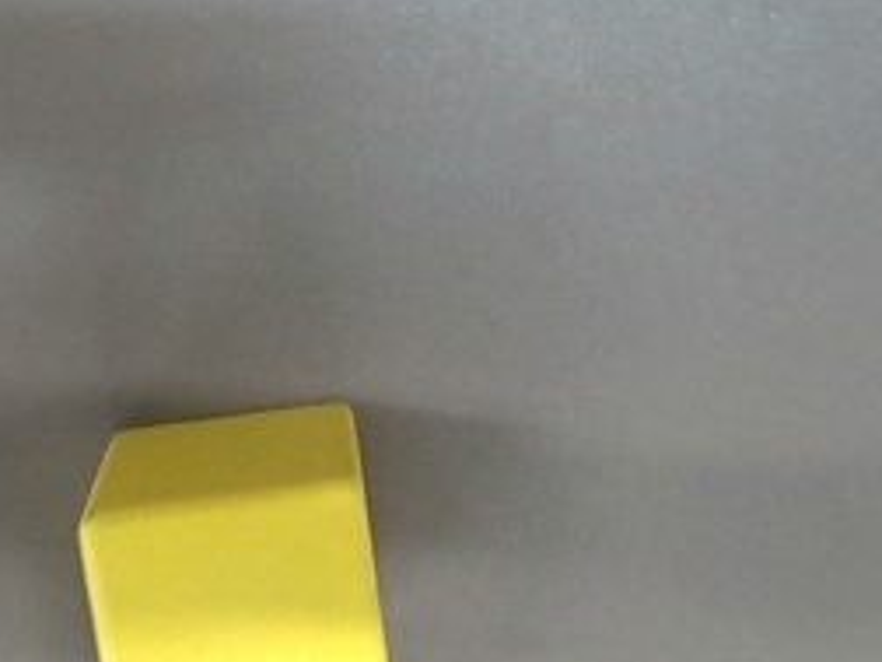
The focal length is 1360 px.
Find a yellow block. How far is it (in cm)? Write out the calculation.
Location: (222, 527)
Opposite edges: (93, 610), (374, 573)
Span in the image = sqrt((374 - 93)**2 + (610 - 573)**2) = 283 px
True span ~ 4.8 cm
Depth = focal length * true span / span in the image = 1360 * 4.8 / 283 = 23.1 cm
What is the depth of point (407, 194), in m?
0.26
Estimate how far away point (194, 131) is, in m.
0.26
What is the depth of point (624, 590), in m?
0.28
